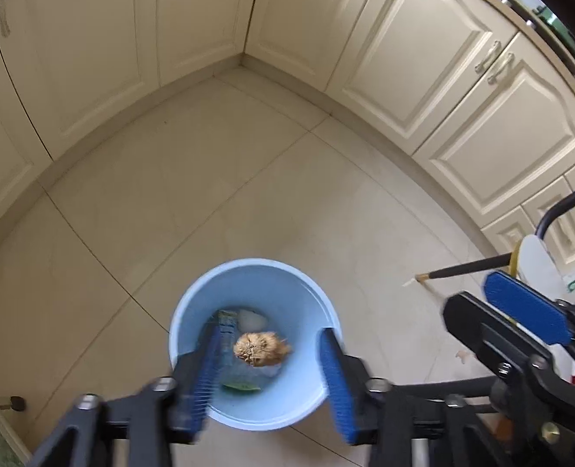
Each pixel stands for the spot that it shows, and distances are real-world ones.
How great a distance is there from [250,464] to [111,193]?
0.836m

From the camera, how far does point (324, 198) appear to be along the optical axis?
85.6 centimetres

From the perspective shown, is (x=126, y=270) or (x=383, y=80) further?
(x=383, y=80)

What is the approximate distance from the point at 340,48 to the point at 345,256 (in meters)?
0.748

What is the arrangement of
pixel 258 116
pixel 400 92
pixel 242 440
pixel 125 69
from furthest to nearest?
pixel 258 116
pixel 400 92
pixel 125 69
pixel 242 440

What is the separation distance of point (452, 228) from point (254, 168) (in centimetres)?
83.8

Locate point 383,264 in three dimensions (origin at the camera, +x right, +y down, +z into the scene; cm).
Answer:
(30.2, 9.2, 80.6)

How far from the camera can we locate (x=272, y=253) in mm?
733

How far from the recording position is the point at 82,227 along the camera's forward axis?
600mm

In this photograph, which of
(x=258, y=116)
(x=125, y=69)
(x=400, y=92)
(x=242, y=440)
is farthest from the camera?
(x=258, y=116)

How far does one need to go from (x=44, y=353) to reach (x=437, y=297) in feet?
4.017

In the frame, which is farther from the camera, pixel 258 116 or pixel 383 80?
pixel 258 116

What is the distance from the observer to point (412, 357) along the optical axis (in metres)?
0.704

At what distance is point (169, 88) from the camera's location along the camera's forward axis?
32.02 inches

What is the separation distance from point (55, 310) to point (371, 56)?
1.238 m

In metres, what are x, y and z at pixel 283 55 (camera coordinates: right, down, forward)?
(-0.002, -0.748, 0.951)

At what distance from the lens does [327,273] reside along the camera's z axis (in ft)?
2.439

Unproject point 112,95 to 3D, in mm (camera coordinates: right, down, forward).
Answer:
(-511, -441, 614)

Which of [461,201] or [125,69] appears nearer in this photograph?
[125,69]

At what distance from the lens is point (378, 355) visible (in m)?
0.678

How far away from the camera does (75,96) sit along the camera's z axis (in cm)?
49.1

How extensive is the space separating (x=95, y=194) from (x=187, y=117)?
421 mm

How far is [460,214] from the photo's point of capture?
3.192 feet
